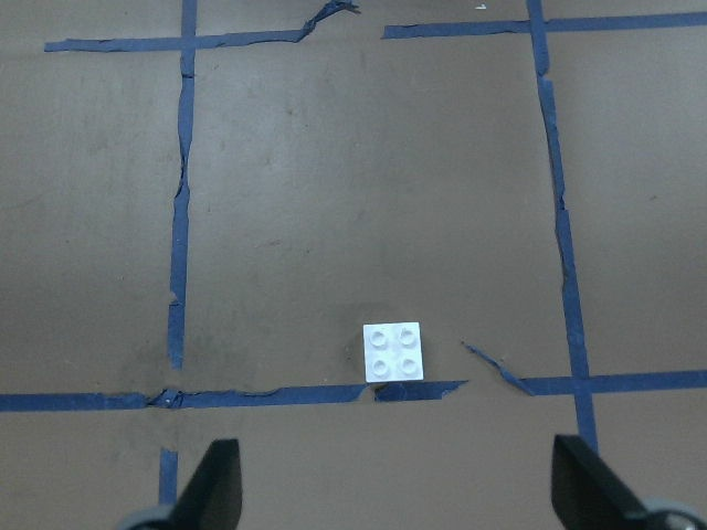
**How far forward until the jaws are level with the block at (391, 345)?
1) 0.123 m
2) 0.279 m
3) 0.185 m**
1

